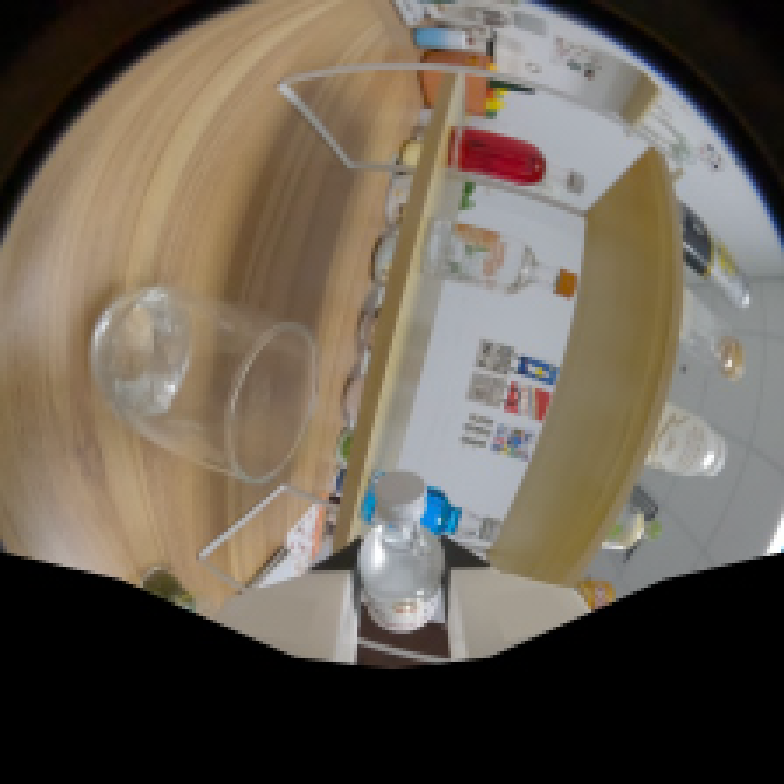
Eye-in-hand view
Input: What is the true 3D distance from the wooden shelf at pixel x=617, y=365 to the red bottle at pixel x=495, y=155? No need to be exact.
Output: approximately 7 inches
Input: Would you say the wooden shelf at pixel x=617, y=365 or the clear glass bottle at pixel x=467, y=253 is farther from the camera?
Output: the wooden shelf
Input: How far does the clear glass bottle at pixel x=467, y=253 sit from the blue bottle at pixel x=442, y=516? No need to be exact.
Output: approximately 7 inches
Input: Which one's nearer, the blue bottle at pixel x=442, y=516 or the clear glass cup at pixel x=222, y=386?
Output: the clear glass cup
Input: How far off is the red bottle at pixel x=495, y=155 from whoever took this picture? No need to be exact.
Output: approximately 6 inches
